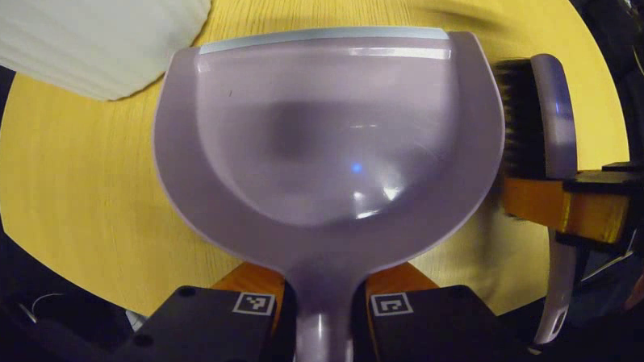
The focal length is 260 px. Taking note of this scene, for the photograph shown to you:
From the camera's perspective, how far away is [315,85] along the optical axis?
134 millimetres

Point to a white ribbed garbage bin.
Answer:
(89, 6)

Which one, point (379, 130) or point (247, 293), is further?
point (379, 130)

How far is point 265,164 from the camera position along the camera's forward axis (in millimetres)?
141

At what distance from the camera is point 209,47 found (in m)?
0.129

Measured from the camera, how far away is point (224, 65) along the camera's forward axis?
0.132m

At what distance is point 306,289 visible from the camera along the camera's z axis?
0.338 feet

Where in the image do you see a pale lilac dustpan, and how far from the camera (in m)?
(328, 142), 0.139 m

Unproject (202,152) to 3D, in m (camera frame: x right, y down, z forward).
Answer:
(-0.070, -0.017, 0.138)

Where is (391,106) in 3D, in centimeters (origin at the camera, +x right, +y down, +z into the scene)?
(3.9, -4.6, 13.4)

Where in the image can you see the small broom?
[545, 118]

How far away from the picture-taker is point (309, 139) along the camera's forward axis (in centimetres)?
13.9

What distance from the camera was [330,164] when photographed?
140mm

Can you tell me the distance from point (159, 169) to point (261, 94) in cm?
7.4

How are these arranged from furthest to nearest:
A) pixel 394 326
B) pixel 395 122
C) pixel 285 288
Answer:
1. pixel 395 122
2. pixel 285 288
3. pixel 394 326

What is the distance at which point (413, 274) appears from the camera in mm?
101

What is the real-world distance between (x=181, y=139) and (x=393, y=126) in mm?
120

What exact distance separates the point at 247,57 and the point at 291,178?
8.4cm

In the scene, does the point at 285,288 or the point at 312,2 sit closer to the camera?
the point at 285,288

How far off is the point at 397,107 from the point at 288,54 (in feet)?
0.233
